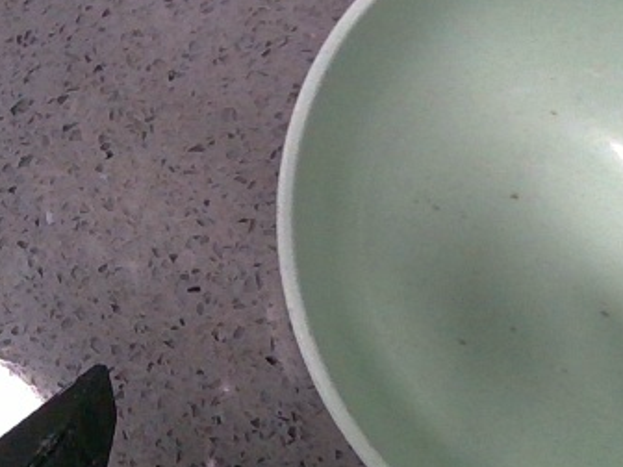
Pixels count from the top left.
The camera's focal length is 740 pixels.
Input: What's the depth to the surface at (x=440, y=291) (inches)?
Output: around 7.1 in
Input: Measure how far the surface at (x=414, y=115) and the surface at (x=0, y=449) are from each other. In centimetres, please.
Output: around 11.8 cm
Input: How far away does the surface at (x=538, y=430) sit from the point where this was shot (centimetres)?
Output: around 16.8 cm
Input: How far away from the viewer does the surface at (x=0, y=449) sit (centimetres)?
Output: around 8.3 cm
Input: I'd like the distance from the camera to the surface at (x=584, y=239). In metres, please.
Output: around 0.184 m
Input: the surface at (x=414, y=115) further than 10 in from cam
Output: no
